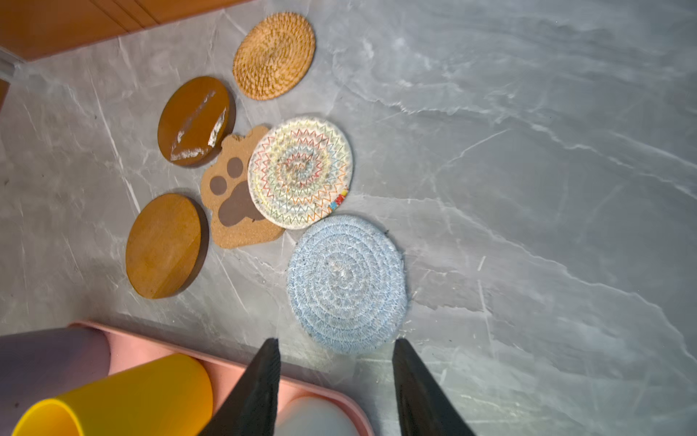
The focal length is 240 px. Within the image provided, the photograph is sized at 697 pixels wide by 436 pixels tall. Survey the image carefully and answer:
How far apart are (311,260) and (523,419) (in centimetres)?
18.4

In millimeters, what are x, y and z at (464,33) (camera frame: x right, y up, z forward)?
(115, 154, 226)

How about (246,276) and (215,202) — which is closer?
(246,276)

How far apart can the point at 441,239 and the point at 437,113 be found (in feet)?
0.348

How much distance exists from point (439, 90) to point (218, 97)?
0.245m

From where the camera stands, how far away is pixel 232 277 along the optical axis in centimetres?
25.0

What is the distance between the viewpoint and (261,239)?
0.788ft

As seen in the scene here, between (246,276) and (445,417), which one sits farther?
(246,276)

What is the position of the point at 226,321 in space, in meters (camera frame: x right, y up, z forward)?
(-0.112, -0.102, 0.242)

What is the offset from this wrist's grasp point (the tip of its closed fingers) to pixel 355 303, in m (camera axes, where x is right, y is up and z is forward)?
(0.014, -0.023, 0.113)

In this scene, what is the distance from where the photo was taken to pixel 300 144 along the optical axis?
0.242m

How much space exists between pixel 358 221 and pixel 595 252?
16.6cm

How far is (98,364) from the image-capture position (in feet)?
0.855

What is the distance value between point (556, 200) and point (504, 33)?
0.475 feet

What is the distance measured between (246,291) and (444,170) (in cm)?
21.3

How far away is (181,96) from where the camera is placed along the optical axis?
1.014 feet

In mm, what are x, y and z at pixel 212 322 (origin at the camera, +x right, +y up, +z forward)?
(-128, -105, 246)

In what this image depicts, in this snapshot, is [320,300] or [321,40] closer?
[320,300]

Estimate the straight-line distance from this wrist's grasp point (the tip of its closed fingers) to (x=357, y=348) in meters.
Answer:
0.121

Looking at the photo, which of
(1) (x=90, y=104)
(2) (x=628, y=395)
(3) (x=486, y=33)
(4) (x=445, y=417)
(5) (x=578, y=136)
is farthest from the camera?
(1) (x=90, y=104)

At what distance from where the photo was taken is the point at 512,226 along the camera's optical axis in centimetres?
18.1

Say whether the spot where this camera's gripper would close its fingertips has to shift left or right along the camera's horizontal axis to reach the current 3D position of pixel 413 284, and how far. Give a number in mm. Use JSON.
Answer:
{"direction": "right", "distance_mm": 60}

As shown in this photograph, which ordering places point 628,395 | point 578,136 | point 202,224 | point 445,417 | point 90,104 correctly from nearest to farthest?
point 445,417
point 628,395
point 578,136
point 202,224
point 90,104

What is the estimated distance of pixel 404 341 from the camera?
88 millimetres

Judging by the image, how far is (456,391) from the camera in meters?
0.176

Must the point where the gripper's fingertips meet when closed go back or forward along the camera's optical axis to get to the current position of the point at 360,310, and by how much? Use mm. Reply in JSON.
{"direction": "forward", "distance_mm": 111}

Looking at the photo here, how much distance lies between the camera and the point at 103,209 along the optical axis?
1.070ft
